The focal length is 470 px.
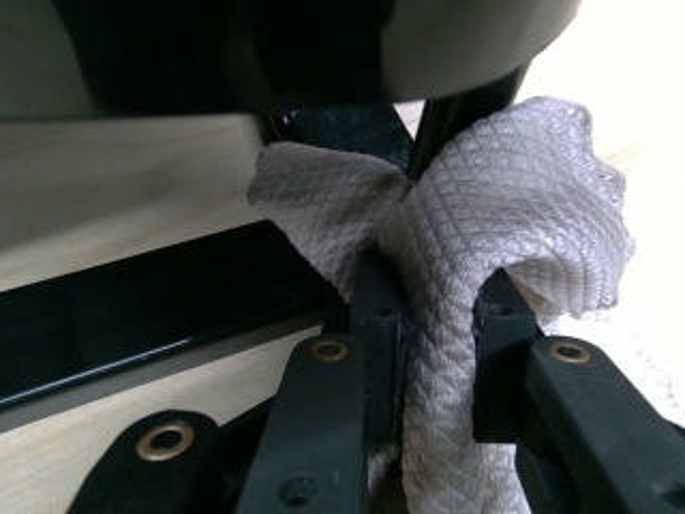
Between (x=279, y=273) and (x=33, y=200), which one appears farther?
(x=33, y=200)

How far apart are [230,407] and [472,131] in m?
0.085

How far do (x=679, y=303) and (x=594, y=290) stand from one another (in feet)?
0.220

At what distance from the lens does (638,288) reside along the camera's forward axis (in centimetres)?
13.6

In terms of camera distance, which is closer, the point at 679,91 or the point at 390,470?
the point at 390,470

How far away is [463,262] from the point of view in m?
0.080

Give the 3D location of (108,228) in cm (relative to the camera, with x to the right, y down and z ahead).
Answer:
(-6.7, -0.8, 13.9)

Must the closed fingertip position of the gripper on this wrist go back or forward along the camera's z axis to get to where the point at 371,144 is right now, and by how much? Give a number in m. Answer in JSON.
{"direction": "forward", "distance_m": 0.034}

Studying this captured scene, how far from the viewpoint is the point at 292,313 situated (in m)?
0.119

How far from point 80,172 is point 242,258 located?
0.061m

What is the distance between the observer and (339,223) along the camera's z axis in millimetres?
100

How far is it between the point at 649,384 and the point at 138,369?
122mm

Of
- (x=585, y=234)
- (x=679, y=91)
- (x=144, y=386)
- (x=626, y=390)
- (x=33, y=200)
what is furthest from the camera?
(x=679, y=91)

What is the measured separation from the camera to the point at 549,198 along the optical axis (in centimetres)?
8.3

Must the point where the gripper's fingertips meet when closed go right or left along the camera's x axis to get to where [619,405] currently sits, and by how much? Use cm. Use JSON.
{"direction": "right", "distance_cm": 1.7}

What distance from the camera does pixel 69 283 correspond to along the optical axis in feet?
0.406

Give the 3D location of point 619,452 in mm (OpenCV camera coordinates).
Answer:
(32, 22, 50)

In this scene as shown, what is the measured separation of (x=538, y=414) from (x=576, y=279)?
0.106 feet

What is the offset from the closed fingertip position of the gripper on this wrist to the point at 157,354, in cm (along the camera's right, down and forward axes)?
(-6.3, 1.6, 0.3)

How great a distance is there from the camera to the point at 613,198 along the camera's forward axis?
9.4 centimetres

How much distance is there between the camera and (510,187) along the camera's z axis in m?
0.083

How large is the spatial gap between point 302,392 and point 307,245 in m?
0.044

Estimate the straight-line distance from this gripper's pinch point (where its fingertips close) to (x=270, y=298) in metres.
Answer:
0.039

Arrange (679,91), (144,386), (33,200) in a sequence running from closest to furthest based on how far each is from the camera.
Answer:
1. (144,386)
2. (33,200)
3. (679,91)

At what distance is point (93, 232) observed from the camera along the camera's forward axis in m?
0.138

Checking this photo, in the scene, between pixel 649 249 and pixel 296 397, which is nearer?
pixel 296 397

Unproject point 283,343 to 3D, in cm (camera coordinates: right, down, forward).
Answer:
(-1.5, 2.3, 12.4)
